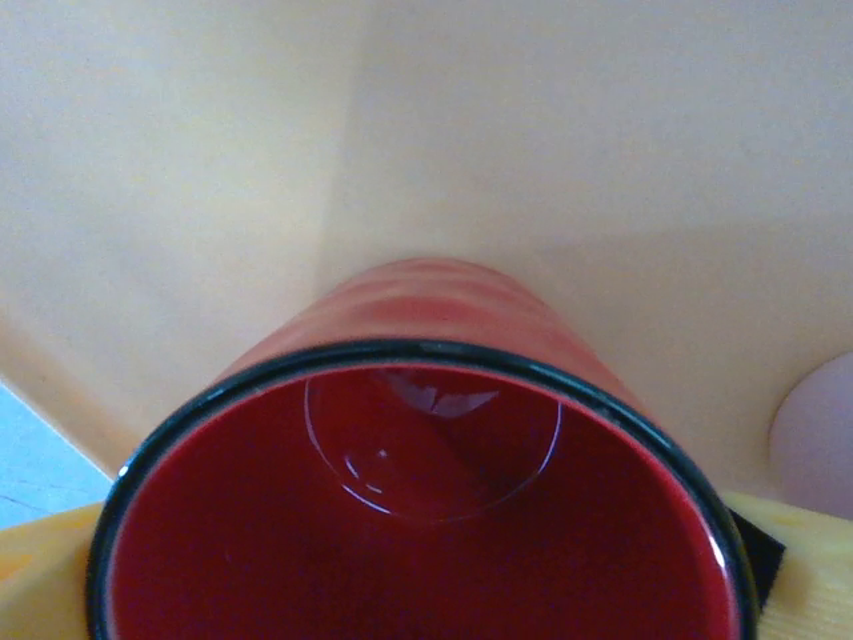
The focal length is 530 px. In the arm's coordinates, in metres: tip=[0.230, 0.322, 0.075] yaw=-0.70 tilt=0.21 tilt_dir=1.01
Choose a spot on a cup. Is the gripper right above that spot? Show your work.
Cup: pixel (413, 534)
Where the gripper would land: (432, 419)
Error right in the picture ≈ -0.004 m
Error up in the picture ≈ -0.023 m
Picture right, in the arm's axes = (cos(yaw), sin(yaw)) = (cos(-0.70), sin(-0.70)) = (0.765, -0.644)
Picture up, in the arm's axes = (-sin(yaw), cos(yaw)) = (0.644, 0.765)
Move = error right × picture right + error up × picture up = -0.004 × (0.765, -0.644) + (-0.023) × (0.644, 0.765) = (-0.018, -0.015) m
Goal = tip + move = (0.230, 0.322) + (-0.018, -0.015) = (0.212, 0.307) m
Length of the move = √((-0.018)² + (-0.015)²) = 0.023 m
Lined up (within 0.02 m)? 0.023 ≥ 0.02, so no
